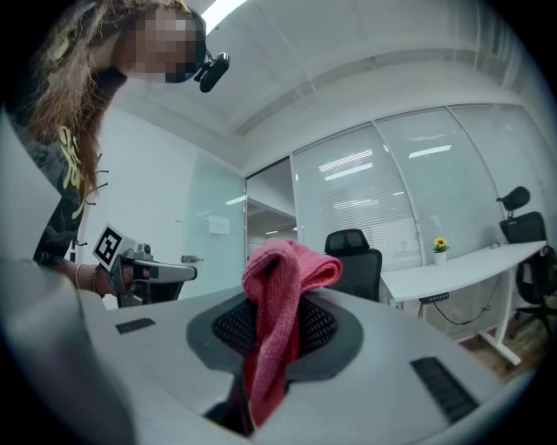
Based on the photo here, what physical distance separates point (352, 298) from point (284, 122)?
250.4 cm

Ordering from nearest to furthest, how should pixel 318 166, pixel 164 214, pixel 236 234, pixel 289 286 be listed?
pixel 289 286
pixel 164 214
pixel 318 166
pixel 236 234

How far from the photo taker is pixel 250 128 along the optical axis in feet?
7.817

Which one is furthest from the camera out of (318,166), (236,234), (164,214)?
(236,234)

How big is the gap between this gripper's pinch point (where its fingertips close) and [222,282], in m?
1.675

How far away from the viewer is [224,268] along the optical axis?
152.6 cm

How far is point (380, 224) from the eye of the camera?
976mm

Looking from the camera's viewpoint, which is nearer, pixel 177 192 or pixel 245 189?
pixel 177 192

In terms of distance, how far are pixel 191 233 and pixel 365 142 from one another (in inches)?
84.83

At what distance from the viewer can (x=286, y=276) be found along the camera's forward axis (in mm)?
75

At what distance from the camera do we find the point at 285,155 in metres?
1.749

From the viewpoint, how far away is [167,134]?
1.164 meters

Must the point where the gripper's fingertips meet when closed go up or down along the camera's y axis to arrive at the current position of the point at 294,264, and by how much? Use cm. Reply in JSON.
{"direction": "up", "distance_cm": 2.6}

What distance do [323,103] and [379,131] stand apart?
1.016 metres

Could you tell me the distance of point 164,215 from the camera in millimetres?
1079

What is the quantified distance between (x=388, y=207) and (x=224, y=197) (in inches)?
75.35

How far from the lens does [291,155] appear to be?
1690mm

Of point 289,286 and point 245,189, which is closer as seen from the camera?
point 289,286

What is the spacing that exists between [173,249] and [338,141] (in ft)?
7.121

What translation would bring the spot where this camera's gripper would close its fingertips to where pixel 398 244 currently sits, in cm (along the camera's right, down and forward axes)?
(100.4, 15.9, 75.4)

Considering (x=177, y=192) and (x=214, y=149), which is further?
(x=214, y=149)

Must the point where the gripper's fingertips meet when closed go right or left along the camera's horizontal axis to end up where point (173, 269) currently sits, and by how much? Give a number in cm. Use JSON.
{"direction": "left", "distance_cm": 16.8}

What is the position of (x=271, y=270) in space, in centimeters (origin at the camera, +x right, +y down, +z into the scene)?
(-0.5, 3.2, 7.9)

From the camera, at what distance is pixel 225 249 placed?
1.618 meters

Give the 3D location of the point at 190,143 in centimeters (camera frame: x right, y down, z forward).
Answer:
(-118.4, -101.6, 142.7)

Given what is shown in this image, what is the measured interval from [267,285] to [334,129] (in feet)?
6.151

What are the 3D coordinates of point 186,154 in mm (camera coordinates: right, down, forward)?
(-1161, -826, 1368)
